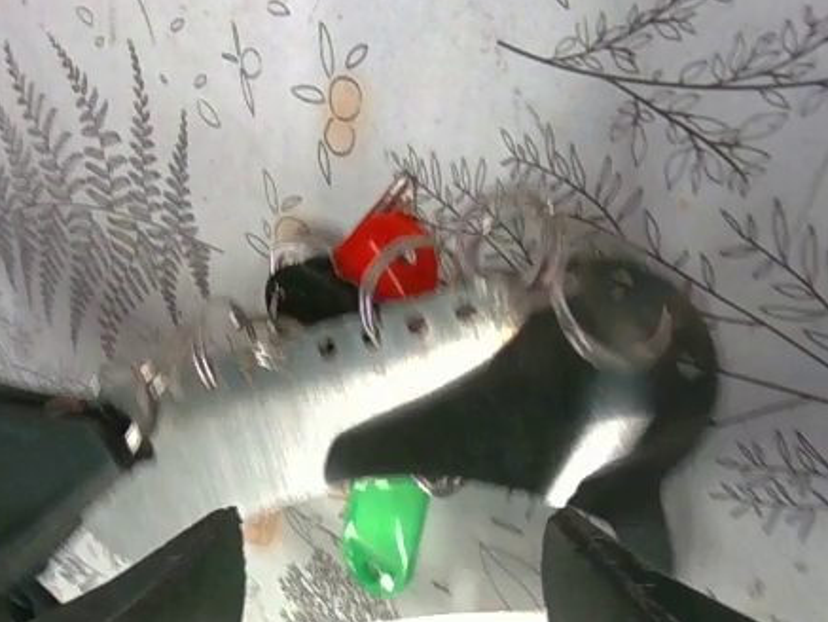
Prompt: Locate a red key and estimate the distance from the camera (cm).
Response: (370, 243), 17.5 centimeters

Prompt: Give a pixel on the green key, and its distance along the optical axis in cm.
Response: (385, 528), 19.9 centimeters

